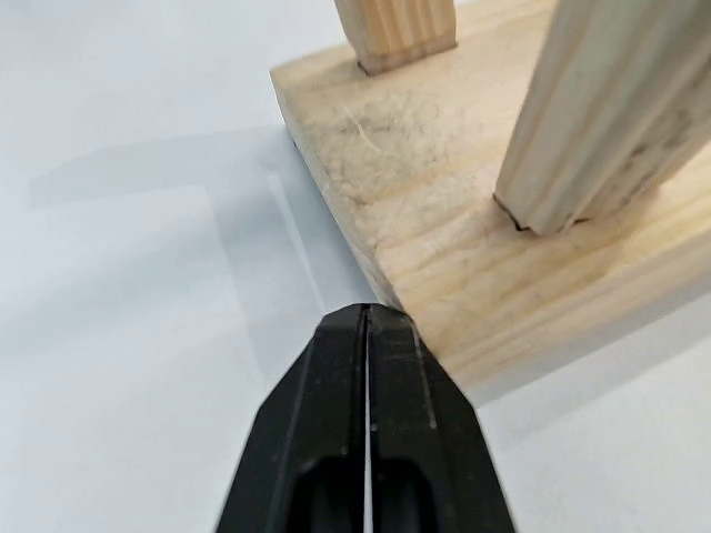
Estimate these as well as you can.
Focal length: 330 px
What's the camera depth reading for the spot at (191,254) in centimetres? Number only.
14.7

Farther one, the spot at (512,412) or the spot at (442,308)?
spot at (512,412)

What is the direct line distance between the spot at (191,254) and the spot at (384,267) in centimetres? Number only.
9.9

If you measured from the camera, would the spot at (558,120) or the spot at (384,267) be closer?
spot at (558,120)

does the spot at (359,17) sit further than 6 centimeters away from the lens
Yep.

From where this photo was taken, how far away is the spot at (311,64) in centimetres? Number only.
14.0

Quick check: how far is the spot at (512,412) from the spot at (558,120) in centimetres? Number only.
8.4

